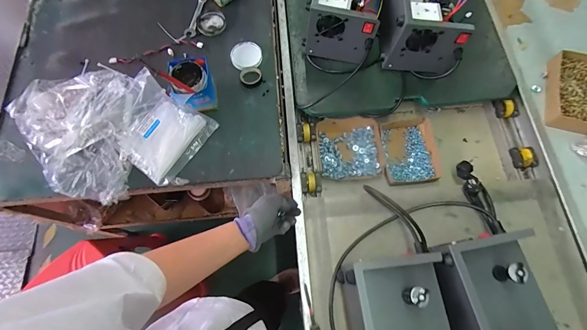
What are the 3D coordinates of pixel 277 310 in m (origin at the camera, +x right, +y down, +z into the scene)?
(-0.060, 0.538, 1.093)

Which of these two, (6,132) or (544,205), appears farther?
(6,132)

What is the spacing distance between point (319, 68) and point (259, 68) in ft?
0.554

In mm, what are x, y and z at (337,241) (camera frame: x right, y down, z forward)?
(100, 175, 676)

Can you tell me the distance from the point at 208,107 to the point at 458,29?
62.3cm

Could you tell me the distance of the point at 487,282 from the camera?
0.564m

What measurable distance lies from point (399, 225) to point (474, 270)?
0.163 m

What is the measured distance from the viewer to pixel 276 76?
2.723ft

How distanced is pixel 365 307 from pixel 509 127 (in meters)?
0.663

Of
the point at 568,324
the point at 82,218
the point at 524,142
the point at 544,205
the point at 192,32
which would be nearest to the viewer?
the point at 568,324

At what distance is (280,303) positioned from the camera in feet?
3.620

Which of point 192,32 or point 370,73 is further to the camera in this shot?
point 192,32

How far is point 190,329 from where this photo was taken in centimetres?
48.2

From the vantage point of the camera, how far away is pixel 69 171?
2.273ft

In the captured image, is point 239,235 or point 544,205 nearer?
point 239,235

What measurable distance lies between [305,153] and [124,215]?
0.746 meters

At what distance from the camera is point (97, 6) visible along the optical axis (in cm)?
93.0

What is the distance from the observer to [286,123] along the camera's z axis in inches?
30.78

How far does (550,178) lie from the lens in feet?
2.312

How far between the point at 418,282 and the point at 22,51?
1195mm

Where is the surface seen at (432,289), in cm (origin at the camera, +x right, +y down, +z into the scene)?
(25.5, 22.9, 54.5)

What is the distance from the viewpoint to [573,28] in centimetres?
86.9

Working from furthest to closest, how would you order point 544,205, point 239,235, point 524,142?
1. point 524,142
2. point 544,205
3. point 239,235
